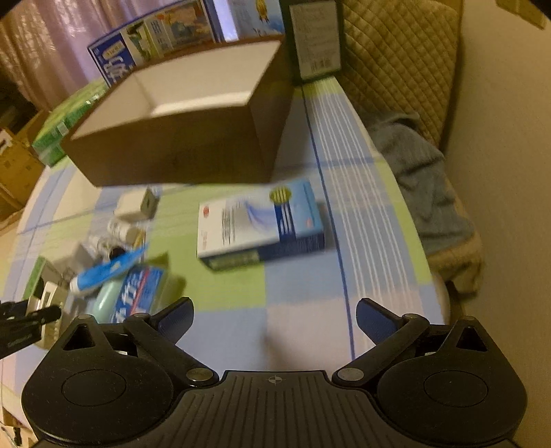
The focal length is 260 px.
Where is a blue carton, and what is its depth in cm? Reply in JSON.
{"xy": [272, 221], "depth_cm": 23.6}
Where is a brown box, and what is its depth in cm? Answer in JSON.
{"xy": [201, 114], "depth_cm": 22.9}
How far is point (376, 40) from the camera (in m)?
0.46
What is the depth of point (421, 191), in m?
0.57
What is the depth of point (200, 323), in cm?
23.7
